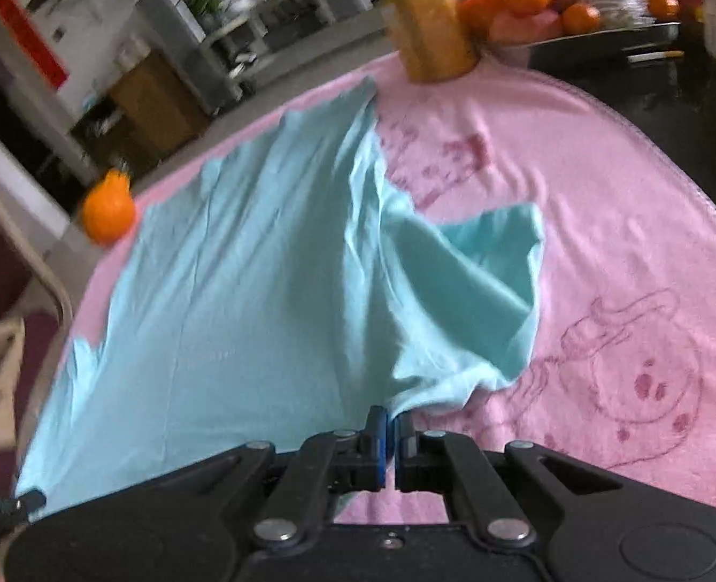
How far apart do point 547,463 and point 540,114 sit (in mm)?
314

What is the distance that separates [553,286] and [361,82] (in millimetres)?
412

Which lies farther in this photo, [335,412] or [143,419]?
[143,419]

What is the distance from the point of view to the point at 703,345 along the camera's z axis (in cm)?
13.8

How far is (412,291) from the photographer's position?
0.226m

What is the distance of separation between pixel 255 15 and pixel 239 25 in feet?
0.362

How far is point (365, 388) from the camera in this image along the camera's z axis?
0.673 feet

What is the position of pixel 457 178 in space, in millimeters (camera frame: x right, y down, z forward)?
(74, -86, 286)

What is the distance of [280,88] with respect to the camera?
2.031 m

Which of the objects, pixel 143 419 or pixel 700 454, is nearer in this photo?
pixel 700 454

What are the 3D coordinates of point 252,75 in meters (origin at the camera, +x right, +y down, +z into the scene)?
(-0.671, -1.332, 2.144)

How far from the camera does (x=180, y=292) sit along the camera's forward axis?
0.360 meters

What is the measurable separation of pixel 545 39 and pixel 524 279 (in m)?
0.289

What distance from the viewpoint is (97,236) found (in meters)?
0.538

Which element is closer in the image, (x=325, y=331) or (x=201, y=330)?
(x=325, y=331)

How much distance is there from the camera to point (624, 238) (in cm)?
19.4

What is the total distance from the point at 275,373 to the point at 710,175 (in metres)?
0.331

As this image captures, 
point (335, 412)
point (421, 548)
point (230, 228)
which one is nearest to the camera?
point (421, 548)

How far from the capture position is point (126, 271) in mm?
453

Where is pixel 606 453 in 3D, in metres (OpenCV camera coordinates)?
(0.107, 0.069, 0.137)

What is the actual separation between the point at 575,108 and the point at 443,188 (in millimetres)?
148

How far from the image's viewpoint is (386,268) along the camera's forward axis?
238 mm

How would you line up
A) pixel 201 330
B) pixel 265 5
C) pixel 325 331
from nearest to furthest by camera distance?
pixel 325 331, pixel 201 330, pixel 265 5
